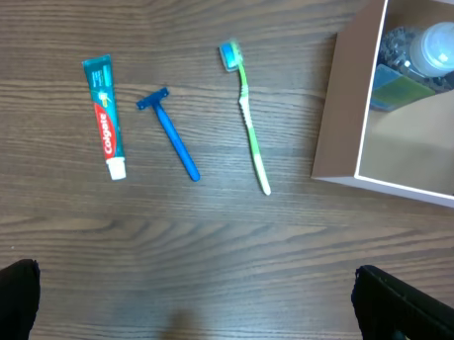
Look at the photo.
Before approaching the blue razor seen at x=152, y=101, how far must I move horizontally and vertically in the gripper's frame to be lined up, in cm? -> 5.3 cm left and 2.8 cm down
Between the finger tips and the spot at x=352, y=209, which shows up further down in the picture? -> the finger tips
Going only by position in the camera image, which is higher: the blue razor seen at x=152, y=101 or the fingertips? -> the blue razor seen at x=152, y=101
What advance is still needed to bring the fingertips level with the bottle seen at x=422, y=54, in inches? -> approximately 7.6 in
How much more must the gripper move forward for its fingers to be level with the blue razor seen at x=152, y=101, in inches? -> approximately 11.6 in
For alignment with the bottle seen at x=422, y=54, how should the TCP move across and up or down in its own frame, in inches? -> 7.0 in right and 1.5 in up
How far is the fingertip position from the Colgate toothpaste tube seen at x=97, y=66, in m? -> approximately 0.337 m
